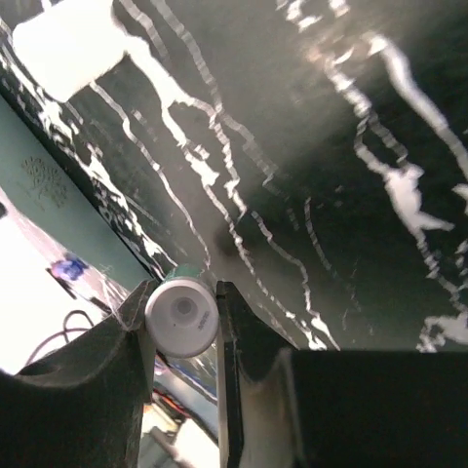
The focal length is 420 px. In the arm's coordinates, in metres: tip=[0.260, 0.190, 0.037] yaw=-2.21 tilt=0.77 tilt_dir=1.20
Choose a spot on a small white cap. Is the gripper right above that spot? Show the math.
Small white cap: pixel (181, 307)
Going straight down, the gripper lands at: (231, 245)
Offset right in the picture ≈ 0.010 m, after correcting for the viewing angle (in raw pixels, the point is left of the landing spot)
Offset up in the picture ≈ 0.022 m, after correcting for the viewing angle (in raw pixels, the point is below the landing spot)
Picture right, in the arm's axes = (cos(yaw), sin(yaw)) = (cos(-2.21), sin(-2.21)) = (-0.597, -0.803)
Picture up, in the arm's axes = (-sin(yaw), cos(yaw)) = (0.803, -0.597)
Move = offset right * picture right + offset up * picture up = 0.010 * (-0.597, -0.803) + 0.022 * (0.803, -0.597) = (0.012, -0.021) m
Target = tip + move = (0.260, 0.190) + (0.012, -0.021) = (0.272, 0.169) m
Distance to move = sqrt(0.012^2 + (-0.021)^2) = 0.024 m
Lined up (within 0.02 m)? 0.024 >= 0.02, so no
